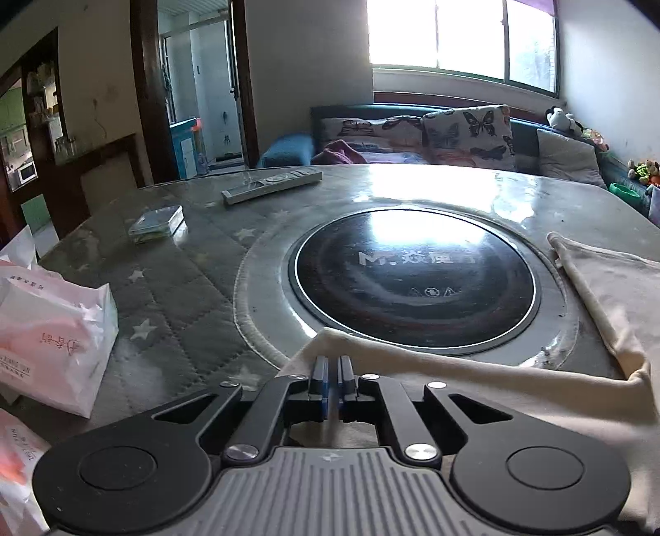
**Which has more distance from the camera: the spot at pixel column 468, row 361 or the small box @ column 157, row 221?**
small box @ column 157, row 221

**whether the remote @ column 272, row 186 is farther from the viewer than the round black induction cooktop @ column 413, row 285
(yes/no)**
Yes.

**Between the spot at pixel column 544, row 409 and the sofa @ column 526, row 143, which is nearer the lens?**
spot at pixel column 544, row 409

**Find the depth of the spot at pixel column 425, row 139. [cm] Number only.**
162.8

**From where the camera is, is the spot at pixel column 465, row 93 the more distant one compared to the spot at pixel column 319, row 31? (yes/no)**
Yes.

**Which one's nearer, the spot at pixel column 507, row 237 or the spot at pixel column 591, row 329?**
spot at pixel column 591, row 329

